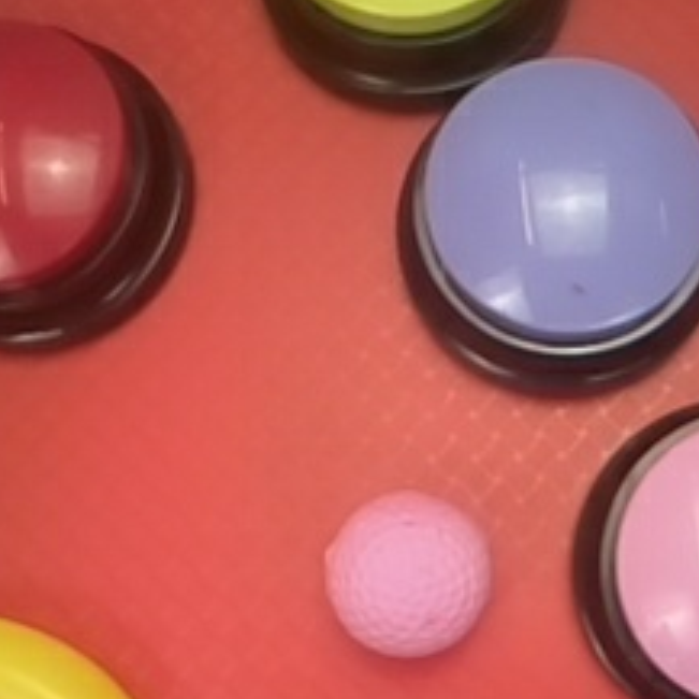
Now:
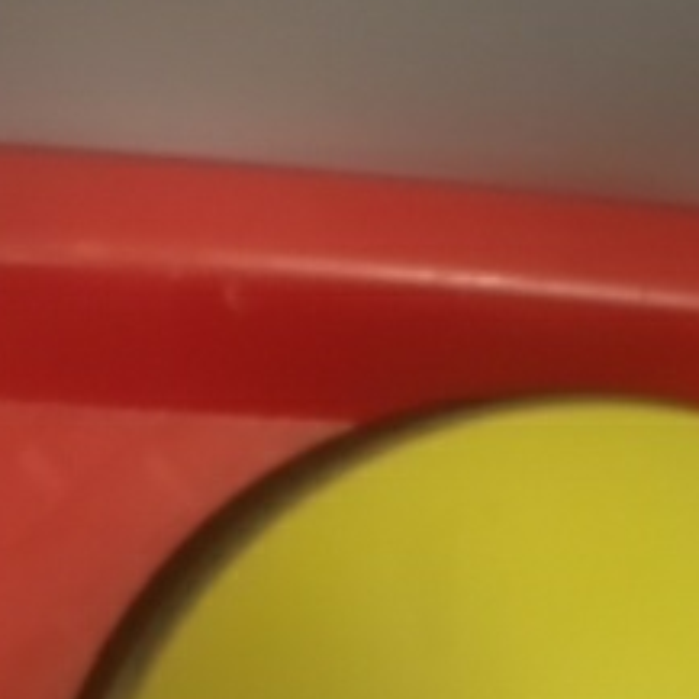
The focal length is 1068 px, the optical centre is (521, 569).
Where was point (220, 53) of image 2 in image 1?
out of view
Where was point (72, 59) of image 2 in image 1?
out of view
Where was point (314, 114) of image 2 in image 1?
out of view
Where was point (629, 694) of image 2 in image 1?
out of view
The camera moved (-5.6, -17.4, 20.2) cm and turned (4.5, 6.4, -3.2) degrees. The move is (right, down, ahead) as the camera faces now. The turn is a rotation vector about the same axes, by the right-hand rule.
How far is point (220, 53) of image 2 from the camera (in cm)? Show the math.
Match in image 1: out of view, so can't triangulate
Depth ≈ 8.0 cm
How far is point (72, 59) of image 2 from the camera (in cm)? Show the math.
Match in image 1: out of view, so can't triangulate
Depth ≈ 8.0 cm
